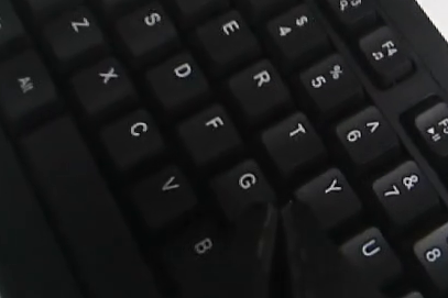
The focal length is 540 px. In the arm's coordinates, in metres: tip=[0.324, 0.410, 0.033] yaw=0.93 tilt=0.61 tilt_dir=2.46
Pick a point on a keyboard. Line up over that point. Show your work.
Keyboard: pixel (174, 64)
Going straight down, the gripper lands at: (272, 269)
Offset right in the picture ≈ -0.030 m
Offset up in the picture ≈ 0.056 m
Picture right, in the arm's axes = (cos(yaw), sin(yaw)) = (cos(0.93), sin(0.93)) = (0.598, 0.802)
Picture up, in the arm's axes = (-sin(yaw), cos(yaw)) = (-0.802, 0.598)
Move = offset right × picture right + offset up × picture up = -0.030 × (0.598, 0.802) + 0.056 × (-0.802, 0.598) = (-0.063, 0.009) m
Target = tip + move = (0.324, 0.410) + (-0.063, 0.009) = (0.261, 0.419) m
Distance to move = √((-0.063)² + 0.009²) = 0.064 m
Lined up already (within 0.02 m)? 0.064 ≥ 0.02, so no
